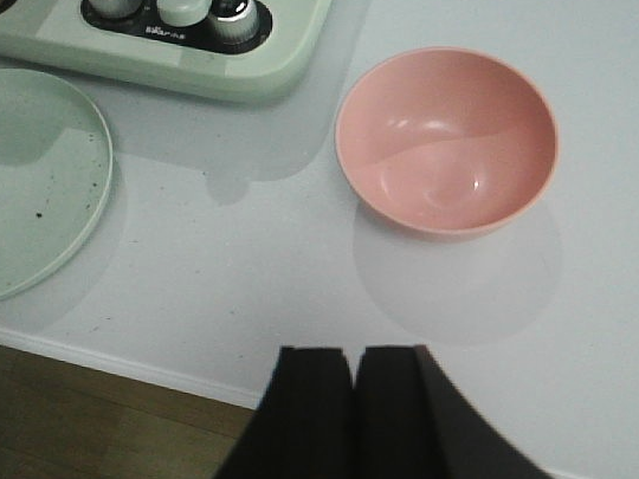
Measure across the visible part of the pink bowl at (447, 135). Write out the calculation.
True span ≈ 13.7 cm
Edges: (349, 93), (544, 190)
Span in pixels = sqrt((544 - 349)^2 + (190 - 93)^2) = 218 px
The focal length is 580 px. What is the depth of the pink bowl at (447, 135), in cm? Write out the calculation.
Depth = focal length * true span / span in pixels = 580 * 13.7 / 218 = 36.4 cm
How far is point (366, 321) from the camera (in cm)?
36.6
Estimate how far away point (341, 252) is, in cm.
38.7
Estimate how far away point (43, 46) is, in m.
0.40
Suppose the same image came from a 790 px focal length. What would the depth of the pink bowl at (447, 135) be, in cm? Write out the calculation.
Depth = focal length * true span / span in pixels = 790 * 13.7 / 218 = 49.6 cm
